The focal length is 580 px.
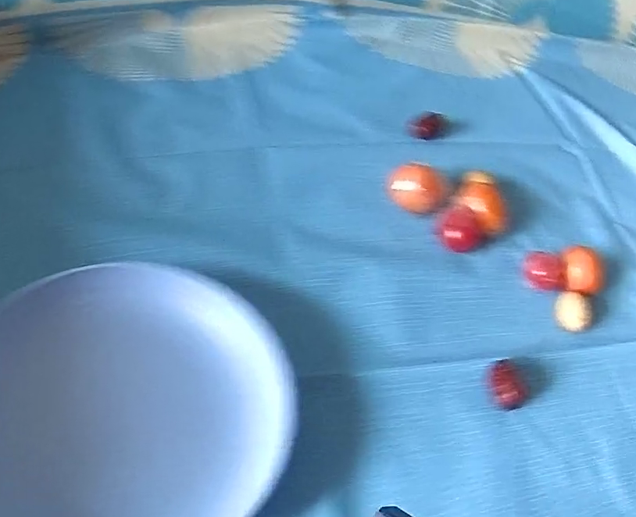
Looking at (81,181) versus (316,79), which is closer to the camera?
(81,181)

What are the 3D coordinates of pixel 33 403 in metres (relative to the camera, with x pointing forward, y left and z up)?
(0.295, 0.161, -0.080)

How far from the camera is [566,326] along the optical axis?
0.389 m

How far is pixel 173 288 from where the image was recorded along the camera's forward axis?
0.346 metres

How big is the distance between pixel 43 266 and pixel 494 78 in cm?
49.5

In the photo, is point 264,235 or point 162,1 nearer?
point 264,235

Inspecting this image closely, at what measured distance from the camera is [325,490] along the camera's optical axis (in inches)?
11.60

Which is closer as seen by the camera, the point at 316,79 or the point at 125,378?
the point at 125,378

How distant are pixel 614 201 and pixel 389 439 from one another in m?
0.340

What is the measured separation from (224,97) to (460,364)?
1.045 feet

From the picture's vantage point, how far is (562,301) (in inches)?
15.44

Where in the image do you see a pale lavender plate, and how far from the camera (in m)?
[14,475], 0.264 m

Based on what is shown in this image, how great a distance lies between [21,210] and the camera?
0.406 metres

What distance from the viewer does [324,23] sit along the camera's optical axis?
61.3cm

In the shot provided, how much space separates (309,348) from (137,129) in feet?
0.845

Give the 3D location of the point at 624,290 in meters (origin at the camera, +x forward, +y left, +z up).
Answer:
(0.427, -0.251, -0.014)

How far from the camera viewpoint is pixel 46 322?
1.067ft

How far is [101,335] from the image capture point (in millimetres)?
332
